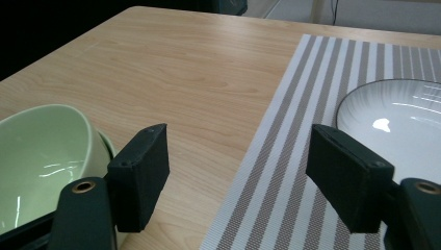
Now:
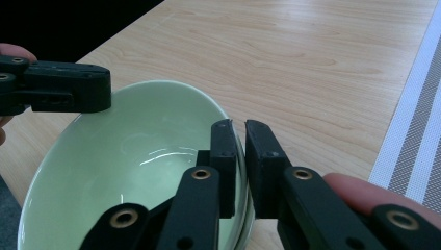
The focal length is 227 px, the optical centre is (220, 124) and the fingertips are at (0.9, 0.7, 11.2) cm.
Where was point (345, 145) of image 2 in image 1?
[224, 148]
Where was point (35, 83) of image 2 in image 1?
out of view
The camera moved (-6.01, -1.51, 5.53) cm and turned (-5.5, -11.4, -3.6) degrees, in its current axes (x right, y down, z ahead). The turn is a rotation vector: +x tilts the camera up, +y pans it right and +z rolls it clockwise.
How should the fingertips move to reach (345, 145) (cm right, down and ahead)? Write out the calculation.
Same point in image 1: (224, 148)
Lens distortion: small
With the camera's turn undone = (224, 148) rotated by (5.5, 11.4, 3.6) degrees = (269, 128)
Disparity in x = 269 - 345 = -76 px
Pixels from centre = 269 - 220 = 49 px
Depth = (focal length · move right - pixels from centre · move ahead) / disparity = (227 · (-6.01) - 49 · 5.53) / (-76) = (-1364.27 - 270.97) / (-76) = -1635.24 / (-76) = 21.5 cm
Right of the camera ≈ 12.1 cm
Down from the camera ≈ 2.0 cm
From the fingertips = (right, down, depth) - fingertips = (12.1, 2.0, 21.5) - (0.9, 0.7, 11.2) = (11.2, 1.3, 10.3) cm
Would closing now pinch that exact spot? no
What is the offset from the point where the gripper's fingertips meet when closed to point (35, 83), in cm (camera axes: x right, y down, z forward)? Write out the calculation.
Same point in image 1: out of view, so can't triangulate
Depth by eye ≈ 9.7 cm
Right of the camera = (x - centre x) · depth / focal length = (35 - 220) · 9.7 / 227 = -7.9 cm
Down from the camera = (y - centre y) · depth / focal length = (83 - 124) · 9.7 / 227 = -1.8 cm
From the fingertips = (right, down, depth) - fingertips = (-7.9, -1.8, 9.7) - (0.9, 0.7, 11.2) = (-8.8, -2.5, -1.5) cm
Would closing now pinch that exact spot? no
